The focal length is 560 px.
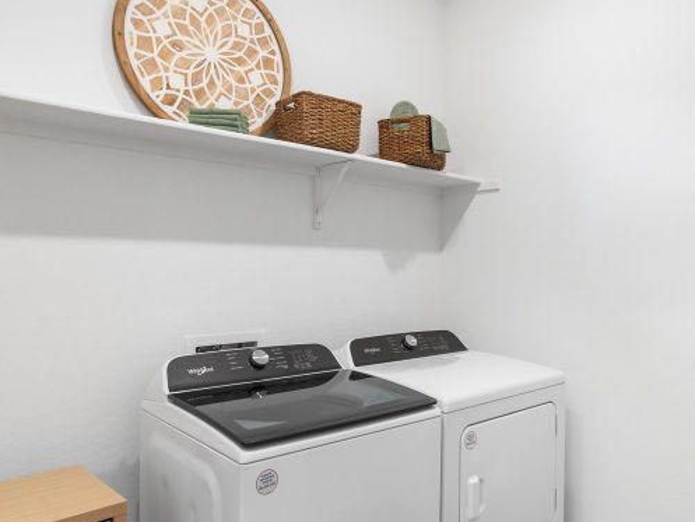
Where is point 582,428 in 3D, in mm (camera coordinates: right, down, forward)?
(962, 687, 2178)

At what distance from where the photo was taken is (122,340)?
1876 millimetres

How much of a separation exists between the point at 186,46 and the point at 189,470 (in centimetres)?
137

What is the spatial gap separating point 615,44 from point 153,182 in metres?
1.80

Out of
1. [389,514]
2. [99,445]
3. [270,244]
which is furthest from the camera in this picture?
[270,244]

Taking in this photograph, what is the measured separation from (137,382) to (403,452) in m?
0.91

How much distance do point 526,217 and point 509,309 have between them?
423 millimetres

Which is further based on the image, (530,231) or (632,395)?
(530,231)

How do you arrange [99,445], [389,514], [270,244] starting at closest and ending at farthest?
[389,514]
[99,445]
[270,244]

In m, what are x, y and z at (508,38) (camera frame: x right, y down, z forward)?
(0.74, -1.02, 2.49)

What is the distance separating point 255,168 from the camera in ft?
7.11

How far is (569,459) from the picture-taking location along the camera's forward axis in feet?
7.29

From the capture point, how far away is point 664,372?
75.8 inches

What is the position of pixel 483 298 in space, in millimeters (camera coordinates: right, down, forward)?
(646, 179, 2581)

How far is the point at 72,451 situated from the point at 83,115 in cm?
99

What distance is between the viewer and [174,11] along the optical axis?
6.45ft

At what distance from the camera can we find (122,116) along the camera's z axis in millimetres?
1622

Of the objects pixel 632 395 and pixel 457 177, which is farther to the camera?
pixel 457 177

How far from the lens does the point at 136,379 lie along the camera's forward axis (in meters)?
1.90

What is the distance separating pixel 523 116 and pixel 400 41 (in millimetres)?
701

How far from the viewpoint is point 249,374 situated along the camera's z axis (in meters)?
1.83

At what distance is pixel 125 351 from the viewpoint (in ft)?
6.17

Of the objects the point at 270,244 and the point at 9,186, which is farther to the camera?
the point at 270,244
